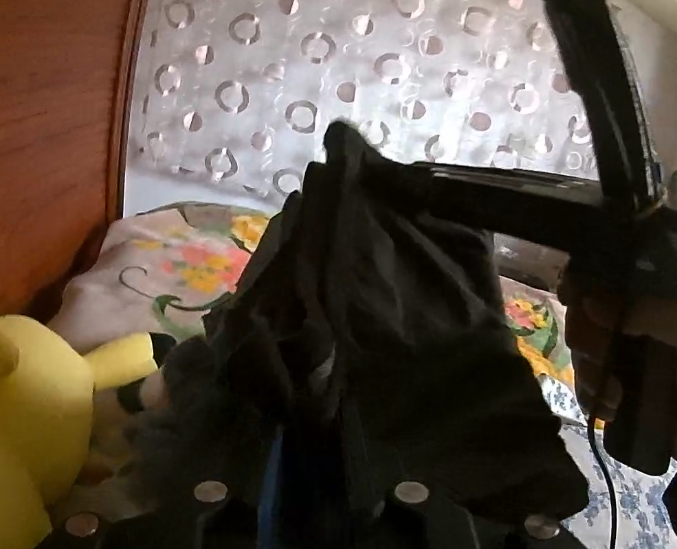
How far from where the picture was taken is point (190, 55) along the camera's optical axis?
62.20 inches

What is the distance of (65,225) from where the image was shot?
27.63 inches

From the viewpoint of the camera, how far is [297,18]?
4.964 ft

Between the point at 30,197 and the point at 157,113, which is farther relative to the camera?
the point at 157,113

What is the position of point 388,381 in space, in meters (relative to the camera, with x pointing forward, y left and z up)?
(0.148, -0.018, -0.038)

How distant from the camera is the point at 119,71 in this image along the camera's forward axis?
734 mm

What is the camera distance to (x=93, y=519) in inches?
2.37

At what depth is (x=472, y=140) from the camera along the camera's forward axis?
1738 millimetres

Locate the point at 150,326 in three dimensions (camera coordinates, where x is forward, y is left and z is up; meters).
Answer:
(0.591, 0.281, -0.074)

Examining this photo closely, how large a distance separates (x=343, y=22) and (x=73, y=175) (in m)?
1.28

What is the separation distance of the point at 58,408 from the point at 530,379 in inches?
14.95

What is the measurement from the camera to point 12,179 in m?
0.51

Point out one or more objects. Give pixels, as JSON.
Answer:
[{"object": "black pants", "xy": [394, 342]}]

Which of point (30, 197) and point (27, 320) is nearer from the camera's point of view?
point (27, 320)

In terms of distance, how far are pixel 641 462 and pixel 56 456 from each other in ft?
1.42

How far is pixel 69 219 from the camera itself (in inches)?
28.05

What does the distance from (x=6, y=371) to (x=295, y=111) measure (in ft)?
5.29

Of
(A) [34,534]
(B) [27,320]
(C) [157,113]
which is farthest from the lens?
(C) [157,113]
